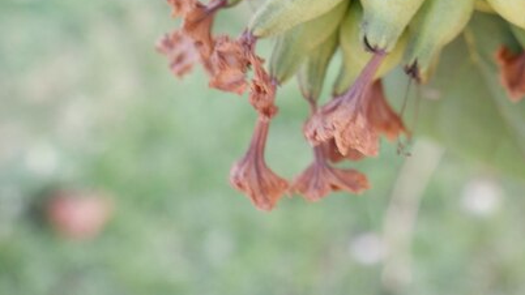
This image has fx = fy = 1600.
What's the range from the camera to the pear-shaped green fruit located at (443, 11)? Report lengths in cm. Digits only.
37.8
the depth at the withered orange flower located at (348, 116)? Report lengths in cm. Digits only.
38.1
